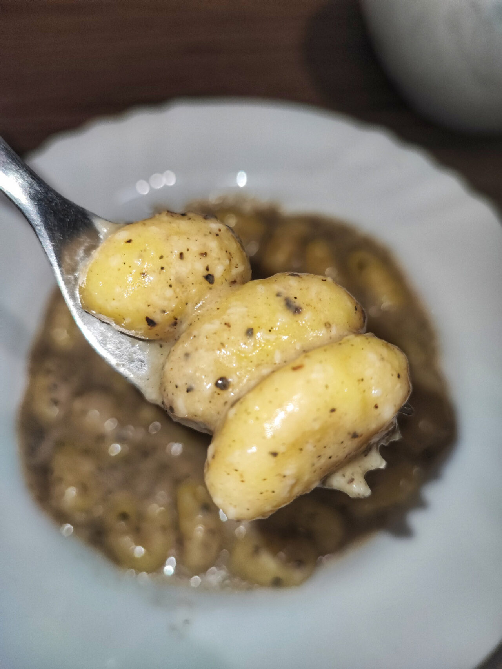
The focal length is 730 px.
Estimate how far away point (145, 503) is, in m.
0.12
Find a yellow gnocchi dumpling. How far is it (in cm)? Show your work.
Pixel: (305, 425)
Edges: (213, 497), (399, 350)
Span in the image = √((399 - 213)² + (497 - 350)²) = 237 px
Actual span ≈ 2.8 cm
Depth = focal length × actual span / span in the image = 730 × 2.8 / 237 = 8.6 cm
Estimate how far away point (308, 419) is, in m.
0.08
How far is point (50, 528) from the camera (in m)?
0.11
